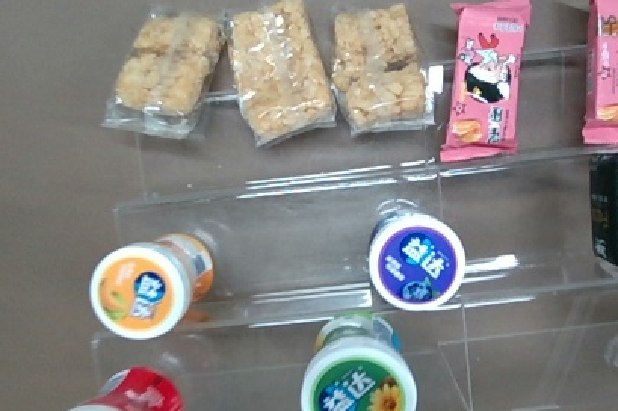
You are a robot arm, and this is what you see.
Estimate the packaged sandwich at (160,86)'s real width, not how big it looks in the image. 65 millimeters
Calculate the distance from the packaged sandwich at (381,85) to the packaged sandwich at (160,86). 166 millimeters
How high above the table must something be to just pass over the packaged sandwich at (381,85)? 60 millimeters
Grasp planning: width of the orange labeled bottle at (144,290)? 53 millimeters
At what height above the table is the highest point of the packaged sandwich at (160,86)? 56 millimeters
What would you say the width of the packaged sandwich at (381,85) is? 68 millimeters
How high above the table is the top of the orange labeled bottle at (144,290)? 171 millimeters
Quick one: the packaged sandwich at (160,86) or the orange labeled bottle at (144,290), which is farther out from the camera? The packaged sandwich
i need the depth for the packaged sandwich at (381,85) 439 millimeters
